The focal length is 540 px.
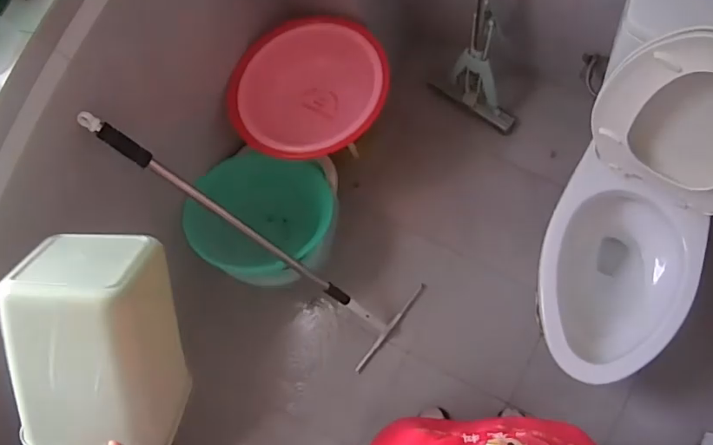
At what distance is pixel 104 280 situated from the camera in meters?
0.539

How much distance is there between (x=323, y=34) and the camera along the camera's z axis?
139.0 cm

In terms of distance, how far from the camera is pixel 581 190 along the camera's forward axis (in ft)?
3.381

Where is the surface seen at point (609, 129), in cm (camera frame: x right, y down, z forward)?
(48.0, -18.9, 93.2)

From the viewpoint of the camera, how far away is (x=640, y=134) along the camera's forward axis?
88.2cm

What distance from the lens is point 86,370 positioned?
52.8 centimetres

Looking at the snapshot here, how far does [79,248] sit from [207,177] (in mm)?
744

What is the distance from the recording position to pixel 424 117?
1529 mm

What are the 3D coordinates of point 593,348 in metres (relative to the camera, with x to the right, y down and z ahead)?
(0.492, 0.243, 1.004)

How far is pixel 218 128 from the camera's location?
1.214 m

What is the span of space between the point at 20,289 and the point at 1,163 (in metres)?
0.333

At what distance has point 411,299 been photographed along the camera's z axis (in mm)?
1405

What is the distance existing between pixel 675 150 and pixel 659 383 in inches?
29.29

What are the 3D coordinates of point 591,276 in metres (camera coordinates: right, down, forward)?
(0.553, 0.111, 1.169)

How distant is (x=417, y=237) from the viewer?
1.470 meters
